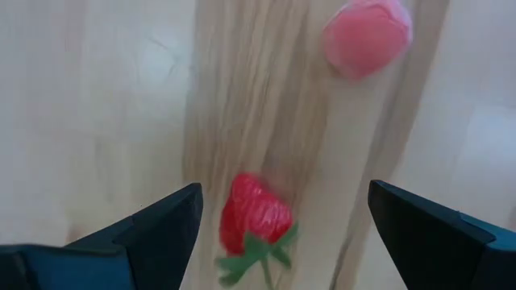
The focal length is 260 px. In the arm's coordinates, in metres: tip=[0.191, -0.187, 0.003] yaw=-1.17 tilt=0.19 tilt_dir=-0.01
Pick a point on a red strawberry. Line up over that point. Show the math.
Red strawberry: pixel (256, 213)
Where the gripper would land: (280, 184)
Error right in the picture ≈ -0.012 m
Error up in the picture ≈ -0.006 m
Picture right, in the arm's axes = (cos(yaw), sin(yaw)) = (cos(-1.17), sin(-1.17)) = (0.390, -0.921)
Picture up, in the arm's axes = (-sin(yaw), cos(yaw)) = (0.921, 0.390)
Move = error right · picture right + error up · picture up = -0.012 · (0.390, -0.921) + (-0.006) · (0.921, 0.390) = (-0.010, 0.009) m
Target = tip + move = (0.191, -0.187) + (-0.010, 0.009) = (0.181, -0.178) m
Length of the move = √((-0.010)² + 0.009²) = 0.013 m
Lined up already (within 0.02 m)? 0.013 < 0.02, so yes
